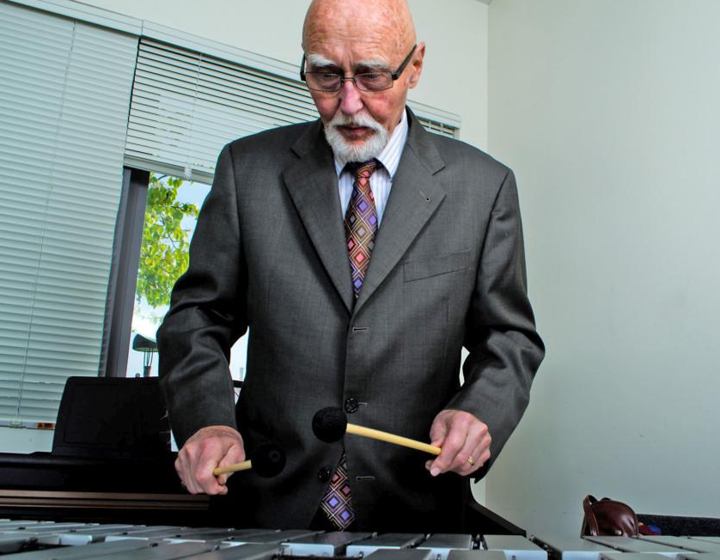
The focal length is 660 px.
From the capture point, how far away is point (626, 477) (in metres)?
2.13

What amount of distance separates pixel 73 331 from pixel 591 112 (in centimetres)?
213

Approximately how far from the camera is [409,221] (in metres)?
1.30

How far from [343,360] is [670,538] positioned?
1.98ft

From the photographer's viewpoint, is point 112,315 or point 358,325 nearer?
point 358,325

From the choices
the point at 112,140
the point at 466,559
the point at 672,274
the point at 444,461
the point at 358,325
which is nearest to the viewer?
the point at 466,559

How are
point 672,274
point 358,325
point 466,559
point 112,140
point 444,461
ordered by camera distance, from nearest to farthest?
1. point 466,559
2. point 444,461
3. point 358,325
4. point 672,274
5. point 112,140

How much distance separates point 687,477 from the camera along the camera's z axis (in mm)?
1926

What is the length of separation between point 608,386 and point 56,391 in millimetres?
1959

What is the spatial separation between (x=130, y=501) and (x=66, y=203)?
1.32m

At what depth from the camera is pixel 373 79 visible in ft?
4.24

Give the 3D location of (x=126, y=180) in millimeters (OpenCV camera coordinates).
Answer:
(-959, -408, 2715)

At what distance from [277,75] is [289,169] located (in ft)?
5.58

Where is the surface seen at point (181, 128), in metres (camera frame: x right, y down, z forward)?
(-0.74, -0.63, 2.74)

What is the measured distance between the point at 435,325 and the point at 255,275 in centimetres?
37

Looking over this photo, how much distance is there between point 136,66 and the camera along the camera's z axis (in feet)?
8.75

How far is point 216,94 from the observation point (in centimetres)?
284

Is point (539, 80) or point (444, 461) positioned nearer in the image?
point (444, 461)

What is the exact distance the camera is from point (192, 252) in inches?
53.6

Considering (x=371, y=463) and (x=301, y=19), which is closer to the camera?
(x=371, y=463)

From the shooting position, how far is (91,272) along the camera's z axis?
2508mm

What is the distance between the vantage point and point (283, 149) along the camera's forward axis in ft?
4.81

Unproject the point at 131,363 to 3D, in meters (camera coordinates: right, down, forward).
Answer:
(-0.93, 0.34, 2.67)
